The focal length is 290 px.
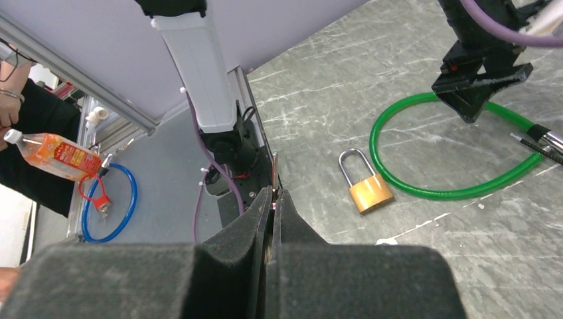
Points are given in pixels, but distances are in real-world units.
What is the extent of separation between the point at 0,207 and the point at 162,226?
2.519 metres

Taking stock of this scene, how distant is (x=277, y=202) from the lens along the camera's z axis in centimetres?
12.0

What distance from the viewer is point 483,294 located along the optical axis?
34.0 centimetres

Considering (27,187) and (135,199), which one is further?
(27,187)

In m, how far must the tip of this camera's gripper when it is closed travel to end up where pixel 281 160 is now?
0.408

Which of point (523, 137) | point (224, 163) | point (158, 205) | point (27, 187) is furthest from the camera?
point (27, 187)

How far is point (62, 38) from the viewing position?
1.906 feet

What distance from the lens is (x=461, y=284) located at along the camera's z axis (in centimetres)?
35.3

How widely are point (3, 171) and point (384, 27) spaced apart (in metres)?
1.195

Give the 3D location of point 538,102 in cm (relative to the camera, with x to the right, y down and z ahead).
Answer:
(36.5, -8.0, 41.3)

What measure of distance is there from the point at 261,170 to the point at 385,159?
0.228 meters

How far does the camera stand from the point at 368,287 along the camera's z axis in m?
0.030

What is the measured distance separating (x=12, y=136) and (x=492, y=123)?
0.977 m

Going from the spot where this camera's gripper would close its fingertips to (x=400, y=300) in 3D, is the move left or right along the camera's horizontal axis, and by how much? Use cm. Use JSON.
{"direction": "right", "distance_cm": 1.7}

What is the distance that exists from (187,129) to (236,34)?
10.24 inches

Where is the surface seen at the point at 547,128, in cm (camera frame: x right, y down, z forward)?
(34.3, -3.9, 37.5)

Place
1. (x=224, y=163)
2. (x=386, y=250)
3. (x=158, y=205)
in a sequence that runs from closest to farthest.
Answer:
(x=386, y=250)
(x=224, y=163)
(x=158, y=205)

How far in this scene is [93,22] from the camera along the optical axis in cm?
57.6

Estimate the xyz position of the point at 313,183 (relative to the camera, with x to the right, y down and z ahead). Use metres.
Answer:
(0.046, 0.044, 0.506)

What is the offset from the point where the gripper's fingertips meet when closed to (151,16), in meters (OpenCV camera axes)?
(-0.128, -0.159, 0.133)

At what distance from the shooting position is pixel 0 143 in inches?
33.40

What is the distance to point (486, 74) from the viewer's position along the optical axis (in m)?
0.328

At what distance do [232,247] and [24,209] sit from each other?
3140 millimetres

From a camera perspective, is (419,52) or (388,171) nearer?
(388,171)

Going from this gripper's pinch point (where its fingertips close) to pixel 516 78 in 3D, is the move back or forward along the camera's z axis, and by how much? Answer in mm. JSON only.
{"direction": "forward", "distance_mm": 148}

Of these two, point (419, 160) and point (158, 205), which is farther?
point (158, 205)

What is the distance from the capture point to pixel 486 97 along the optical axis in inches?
13.66
